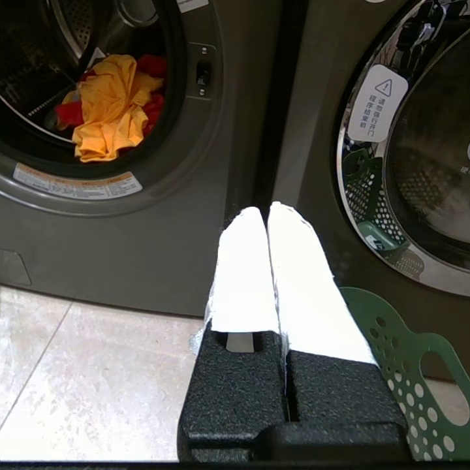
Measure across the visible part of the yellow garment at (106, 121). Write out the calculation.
True size ≈ 20.1 cm
Opposite edges: (94, 160), (129, 56)
Size in the image = sqrt((129 - 94)^2 + (160 - 56)^2) = 110 px
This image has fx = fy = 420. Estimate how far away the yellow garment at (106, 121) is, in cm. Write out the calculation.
Depth = focal length * true size / size in the image = 420 * 20.1 / 110 = 76.7 cm
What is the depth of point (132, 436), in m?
0.784
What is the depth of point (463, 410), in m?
0.863
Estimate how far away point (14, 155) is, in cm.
77.0
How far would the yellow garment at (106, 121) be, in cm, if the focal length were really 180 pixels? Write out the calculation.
Depth = focal length * true size / size in the image = 180 * 20.1 / 110 = 32.9 cm
